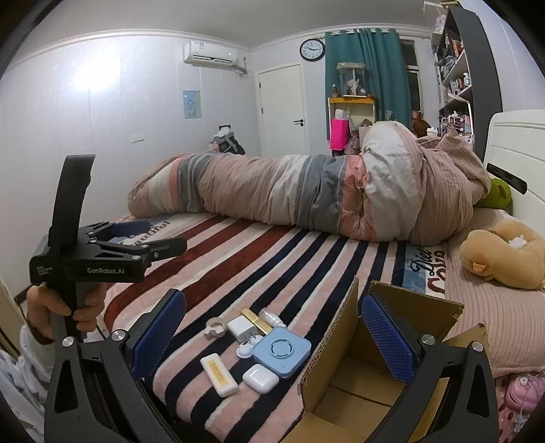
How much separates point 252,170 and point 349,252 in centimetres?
44.1

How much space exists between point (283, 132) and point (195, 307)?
11.061 feet

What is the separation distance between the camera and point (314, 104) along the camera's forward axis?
8.960 ft

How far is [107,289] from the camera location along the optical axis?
0.481m

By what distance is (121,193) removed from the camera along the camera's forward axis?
1866 millimetres

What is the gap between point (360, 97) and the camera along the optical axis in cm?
210.4

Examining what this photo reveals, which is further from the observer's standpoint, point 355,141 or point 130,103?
point 355,141

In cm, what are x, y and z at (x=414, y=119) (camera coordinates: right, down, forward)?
(192.2, -152.2, 203.0)

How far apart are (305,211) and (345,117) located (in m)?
2.351

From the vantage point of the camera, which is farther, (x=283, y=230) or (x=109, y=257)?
(x=283, y=230)

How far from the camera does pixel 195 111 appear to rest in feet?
7.794

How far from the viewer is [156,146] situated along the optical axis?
2.080 metres

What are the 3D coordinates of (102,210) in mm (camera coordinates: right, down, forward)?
(-1826, -233, 1718)

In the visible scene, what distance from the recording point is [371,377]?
10.00 inches

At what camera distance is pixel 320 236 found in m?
0.707

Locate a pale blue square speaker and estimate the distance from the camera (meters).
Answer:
[281, 351], 0.312 meters

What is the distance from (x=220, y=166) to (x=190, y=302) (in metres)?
0.554

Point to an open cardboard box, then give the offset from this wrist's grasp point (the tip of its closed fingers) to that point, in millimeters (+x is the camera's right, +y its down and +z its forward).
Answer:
(344, 375), offset (118, 197, 142)

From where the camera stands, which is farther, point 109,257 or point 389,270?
point 389,270
